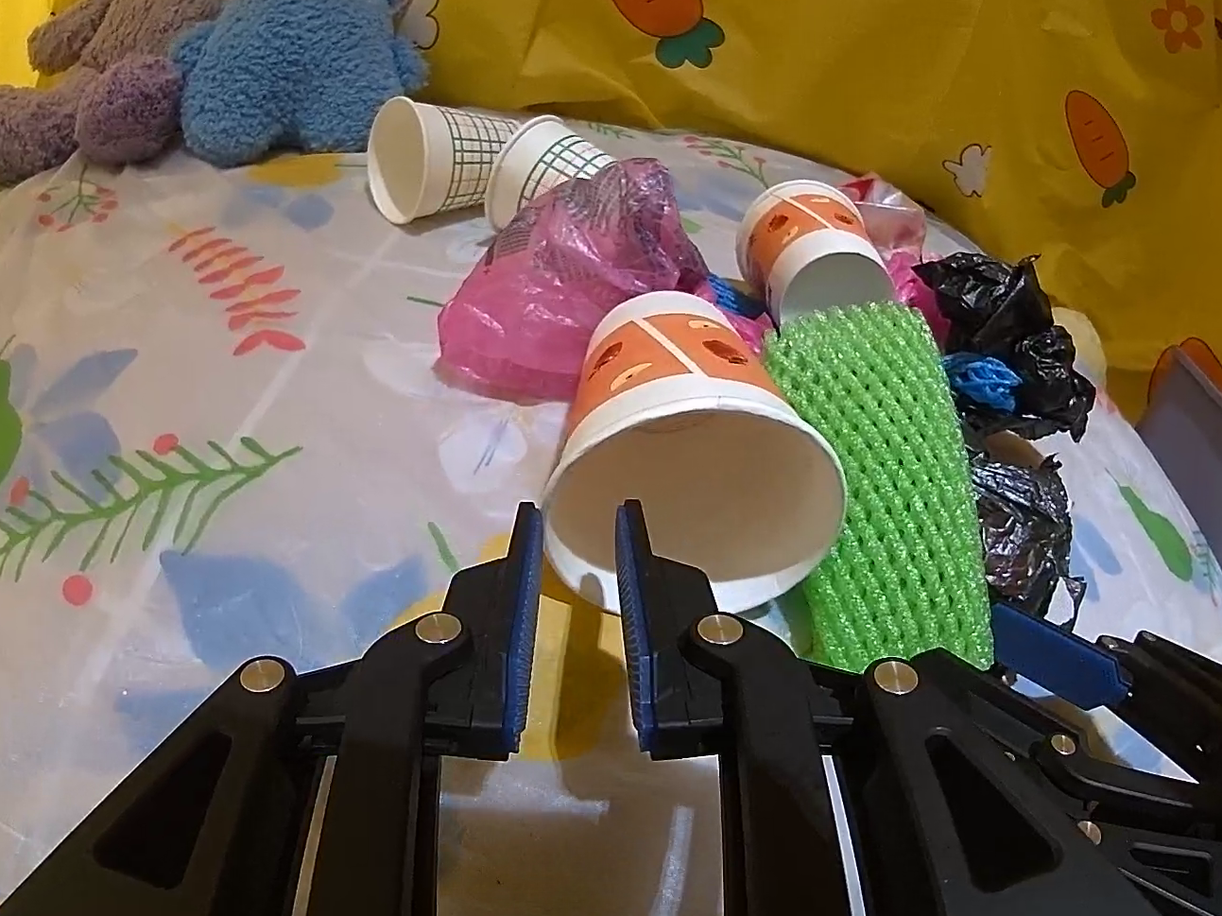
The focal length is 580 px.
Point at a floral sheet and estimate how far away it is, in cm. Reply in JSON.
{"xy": [148, 432], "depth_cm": 15.2}
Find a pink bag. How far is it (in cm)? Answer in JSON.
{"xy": [599, 240], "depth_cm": 19.3}
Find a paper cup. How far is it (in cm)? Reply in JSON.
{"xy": [432, 159], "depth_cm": 26.3}
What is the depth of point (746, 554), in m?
0.14
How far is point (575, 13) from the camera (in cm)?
42.8
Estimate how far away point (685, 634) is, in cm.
7.6
